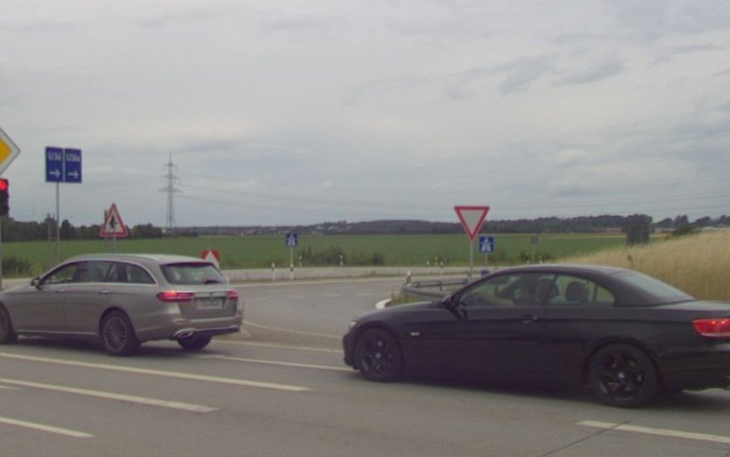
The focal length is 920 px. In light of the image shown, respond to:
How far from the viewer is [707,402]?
9764mm

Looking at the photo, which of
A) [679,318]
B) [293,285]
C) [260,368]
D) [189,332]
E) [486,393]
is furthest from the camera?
[293,285]

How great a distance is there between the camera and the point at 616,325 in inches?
368

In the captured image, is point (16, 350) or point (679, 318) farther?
point (16, 350)

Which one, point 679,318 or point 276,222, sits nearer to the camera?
point 679,318

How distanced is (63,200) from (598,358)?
1700cm

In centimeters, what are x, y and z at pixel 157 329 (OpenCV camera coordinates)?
(-296, 140, 1278)

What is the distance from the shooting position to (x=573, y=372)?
9.59m

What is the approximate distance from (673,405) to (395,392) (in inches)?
106

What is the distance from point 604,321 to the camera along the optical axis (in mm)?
9478

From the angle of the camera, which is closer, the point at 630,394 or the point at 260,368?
the point at 630,394

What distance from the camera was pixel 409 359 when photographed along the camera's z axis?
420 inches

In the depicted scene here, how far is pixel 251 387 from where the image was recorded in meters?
10.3

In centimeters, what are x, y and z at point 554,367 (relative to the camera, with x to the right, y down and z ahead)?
(185, 137, 966)

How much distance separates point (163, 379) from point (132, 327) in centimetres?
245

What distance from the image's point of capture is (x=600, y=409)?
9.21 m

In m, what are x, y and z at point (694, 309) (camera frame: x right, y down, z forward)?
(3.02, 0.75, 9.23)

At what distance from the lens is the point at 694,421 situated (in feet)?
28.8

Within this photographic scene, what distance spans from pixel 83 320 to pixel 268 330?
6392mm

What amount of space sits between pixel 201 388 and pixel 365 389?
182 cm

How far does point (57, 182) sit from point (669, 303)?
17420 mm

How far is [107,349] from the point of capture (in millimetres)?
13123

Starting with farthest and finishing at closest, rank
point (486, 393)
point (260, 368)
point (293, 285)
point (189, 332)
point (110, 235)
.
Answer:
1. point (293, 285)
2. point (110, 235)
3. point (189, 332)
4. point (260, 368)
5. point (486, 393)
